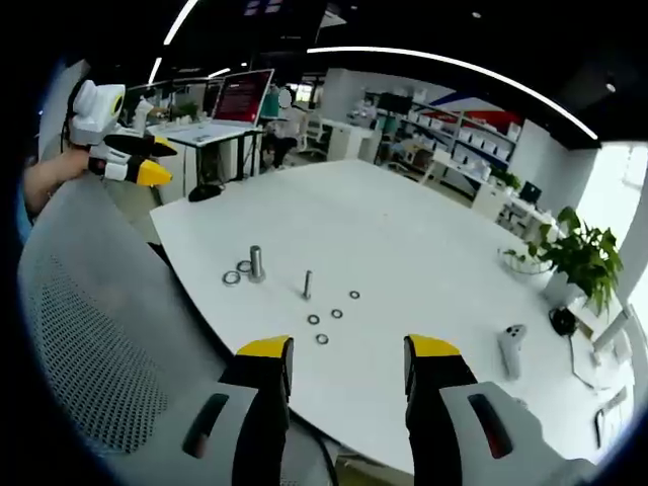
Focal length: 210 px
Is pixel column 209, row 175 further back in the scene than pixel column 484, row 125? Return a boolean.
false
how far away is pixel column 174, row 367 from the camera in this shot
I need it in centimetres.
20.0 cm
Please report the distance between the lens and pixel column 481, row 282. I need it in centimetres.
48.6 cm
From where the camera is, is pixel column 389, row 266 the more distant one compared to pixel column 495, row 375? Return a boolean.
true
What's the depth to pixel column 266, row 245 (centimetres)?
45.2 cm
